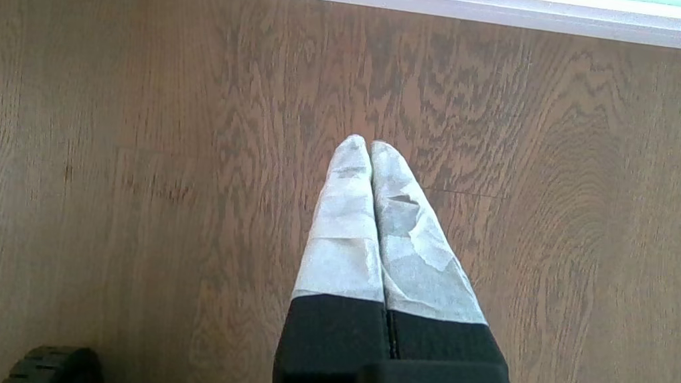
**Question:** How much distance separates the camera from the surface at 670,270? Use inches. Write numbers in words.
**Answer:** Twenty-three inches

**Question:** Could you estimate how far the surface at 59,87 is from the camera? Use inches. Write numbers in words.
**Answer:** Twenty-one inches

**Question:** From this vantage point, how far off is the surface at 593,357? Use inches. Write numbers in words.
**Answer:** Twenty-three inches

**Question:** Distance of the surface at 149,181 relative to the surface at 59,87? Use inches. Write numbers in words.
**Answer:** Seven inches

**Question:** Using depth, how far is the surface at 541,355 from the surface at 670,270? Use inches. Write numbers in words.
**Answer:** Eight inches

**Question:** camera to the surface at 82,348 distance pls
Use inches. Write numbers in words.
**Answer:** Twenty-two inches

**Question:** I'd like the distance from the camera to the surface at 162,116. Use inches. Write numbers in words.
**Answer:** Twenty-two inches

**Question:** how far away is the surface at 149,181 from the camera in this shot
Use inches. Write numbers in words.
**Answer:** Twenty-two inches

